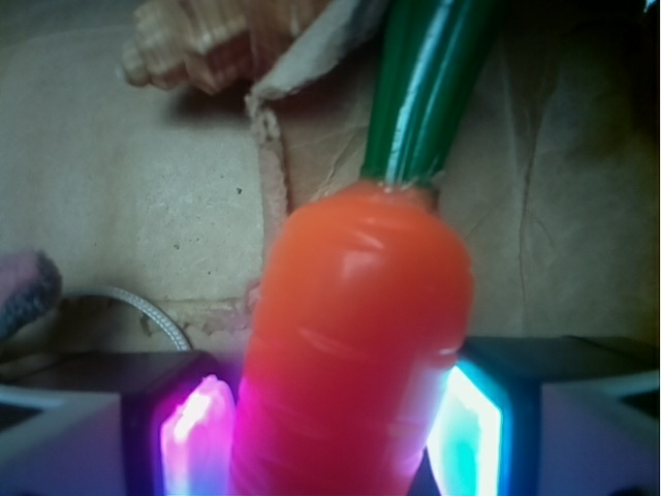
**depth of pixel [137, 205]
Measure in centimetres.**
6.7

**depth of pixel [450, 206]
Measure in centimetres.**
6.5

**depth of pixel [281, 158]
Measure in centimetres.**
6.7

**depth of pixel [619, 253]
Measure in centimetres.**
6.0

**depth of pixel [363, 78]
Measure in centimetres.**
6.6

